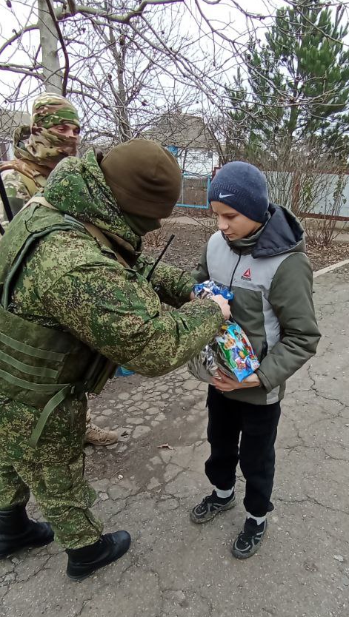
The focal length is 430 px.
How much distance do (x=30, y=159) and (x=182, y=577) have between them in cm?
235

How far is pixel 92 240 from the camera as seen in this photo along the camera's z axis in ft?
4.22

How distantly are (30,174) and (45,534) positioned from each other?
6.33 feet

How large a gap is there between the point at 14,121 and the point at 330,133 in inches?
394

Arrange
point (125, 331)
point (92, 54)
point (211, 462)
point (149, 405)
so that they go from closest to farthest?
point (125, 331) → point (211, 462) → point (149, 405) → point (92, 54)

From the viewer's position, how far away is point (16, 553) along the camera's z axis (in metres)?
1.97

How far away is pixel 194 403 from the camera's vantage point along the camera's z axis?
3.30 meters

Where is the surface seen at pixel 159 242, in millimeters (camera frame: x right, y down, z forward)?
(-251, -1197, 8050)

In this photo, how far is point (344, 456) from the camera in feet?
8.63

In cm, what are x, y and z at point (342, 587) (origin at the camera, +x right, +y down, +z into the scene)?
(74, 123, 174)

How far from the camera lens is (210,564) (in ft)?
6.15

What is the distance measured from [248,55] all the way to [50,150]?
7.79 ft

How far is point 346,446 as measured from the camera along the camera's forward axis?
8.99 ft

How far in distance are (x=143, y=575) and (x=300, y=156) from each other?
866cm

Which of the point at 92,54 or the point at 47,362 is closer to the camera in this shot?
the point at 47,362

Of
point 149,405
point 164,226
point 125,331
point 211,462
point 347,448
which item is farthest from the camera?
point 164,226

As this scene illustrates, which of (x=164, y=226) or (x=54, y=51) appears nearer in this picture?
(x=54, y=51)

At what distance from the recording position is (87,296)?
1.20 metres

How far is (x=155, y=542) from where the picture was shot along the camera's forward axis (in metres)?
2.01

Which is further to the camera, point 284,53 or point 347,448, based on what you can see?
point 284,53

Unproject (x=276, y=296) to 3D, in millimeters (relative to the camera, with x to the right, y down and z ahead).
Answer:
(392, -44, 1624)

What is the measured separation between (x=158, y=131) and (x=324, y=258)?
5.32m

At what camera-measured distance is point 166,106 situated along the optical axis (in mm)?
4760
